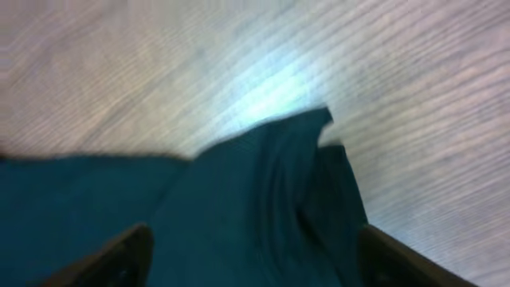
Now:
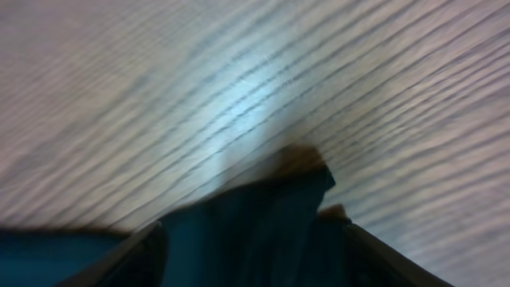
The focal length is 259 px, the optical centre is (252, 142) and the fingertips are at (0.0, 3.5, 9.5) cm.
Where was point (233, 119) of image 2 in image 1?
[262, 81]
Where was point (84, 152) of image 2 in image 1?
[157, 100]
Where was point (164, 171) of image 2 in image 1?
[214, 115]
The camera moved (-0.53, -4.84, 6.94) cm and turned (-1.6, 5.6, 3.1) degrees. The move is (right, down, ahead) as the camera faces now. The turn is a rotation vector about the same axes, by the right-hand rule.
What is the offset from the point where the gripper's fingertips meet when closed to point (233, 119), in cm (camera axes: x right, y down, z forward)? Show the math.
Same point in image 1: (262, 81)
Lens distortion: small
Corrected for the turn = (262, 81) rotated by (1.6, -5.6, -3.1) degrees = (233, 73)
Parallax in y = 73 - 119 = -46 px
Pixels from centre = 73 - 142 = -69 px
Depth = (focal length · move down - pixels from centre · move ahead) / parallax = (259 · (-4.84) - (-69) · 6.94) / (-46) = (-1253.56 - (-478.86)) / (-46) = -774.7 / (-46) = 16.8 cm
Right of the camera = (x - centre x) · depth / focal length = (233 - 252) · 16.8 / 259 = -1.2 cm
Down from the camera = (y - centre y) · depth / focal length = (119 - 142) · 16.8 / 259 = -1.5 cm
Offset = (right, down, depth) - fingertips = (-1.2, -1.5, 16.8) - (0.0, 3.5, 9.5) = (-1.2, -5.0, 7.3) cm
Is that point where the fingertips would close? no
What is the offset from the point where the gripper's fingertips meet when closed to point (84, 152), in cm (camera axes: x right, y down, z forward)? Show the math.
Same point in image 1: (157, 100)
Lens distortion: small
Corrected for the turn = (157, 100) rotated by (1.6, -5.6, -3.1) degrees = (124, 97)
Parallax in y = 97 - 152 = -55 px
Pixels from centre = 97 - 142 = -45 px
Depth = (focal length · move down - pixels from centre · move ahead) / parallax = (259 · (-4.84) - (-45) · 6.94) / (-55) = (-1253.56 - (-312.3)) / (-55) = -941.26 / (-55) = 17.1 cm
Right of the camera = (x - centre x) · depth / focal length = (84 - 252) · 17.1 / 259 = -11.1 cm
Down from the camera = (y - centre y) · depth / focal length = (152 - 142) · 17.1 / 259 = 0.7 cm
Offset = (right, down, depth) - fingertips = (-11.1, 0.7, 17.1) - (0.0, 3.5, 9.5) = (-11.1, -2.8, 7.6) cm
Is that point where the fingertips would close? no
